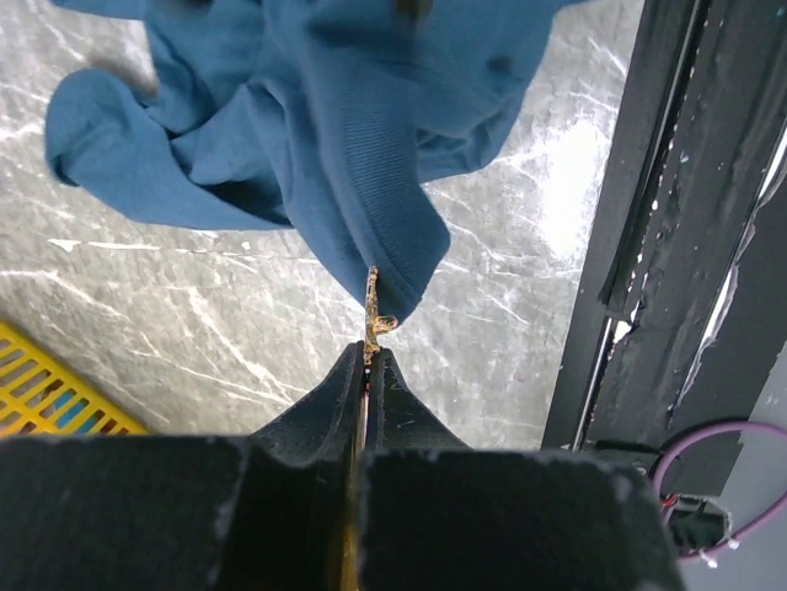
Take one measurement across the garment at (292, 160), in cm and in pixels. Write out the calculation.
Actual span ≈ 30.0 cm
Endpoints: (47, 160), (490, 160)
Apparent span = 490 - 47 = 443 px
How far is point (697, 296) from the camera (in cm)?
34.1
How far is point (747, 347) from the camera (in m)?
0.35
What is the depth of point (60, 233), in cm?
39.6
